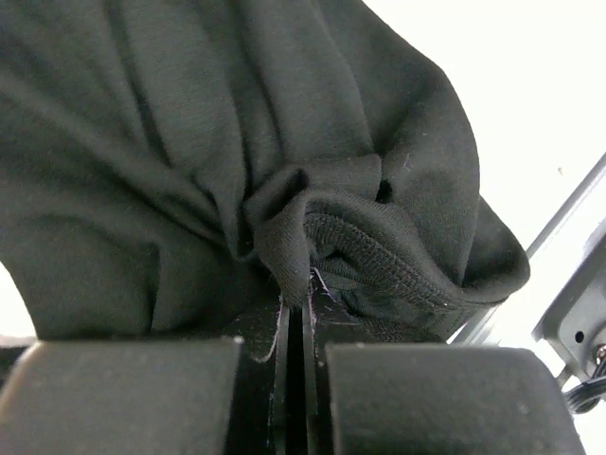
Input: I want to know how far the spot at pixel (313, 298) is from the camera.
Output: 4.3 in
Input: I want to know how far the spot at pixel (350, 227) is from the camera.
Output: 5.1 in
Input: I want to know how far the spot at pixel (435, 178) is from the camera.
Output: 5.6 in
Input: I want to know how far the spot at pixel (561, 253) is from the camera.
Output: 7.5 in
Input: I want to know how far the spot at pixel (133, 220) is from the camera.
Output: 5.1 in
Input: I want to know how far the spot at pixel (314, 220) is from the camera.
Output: 5.0 in
